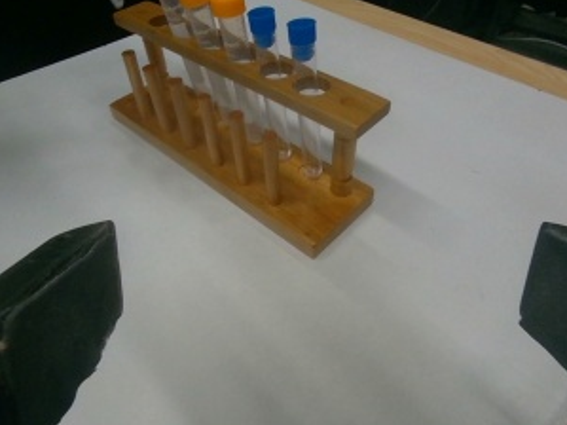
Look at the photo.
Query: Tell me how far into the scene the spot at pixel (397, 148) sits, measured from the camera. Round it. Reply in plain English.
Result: Close to 34 centimetres.
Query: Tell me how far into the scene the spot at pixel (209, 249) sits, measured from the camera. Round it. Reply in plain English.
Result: Close to 28 centimetres.
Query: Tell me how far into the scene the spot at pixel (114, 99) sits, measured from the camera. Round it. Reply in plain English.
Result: Close to 40 centimetres.
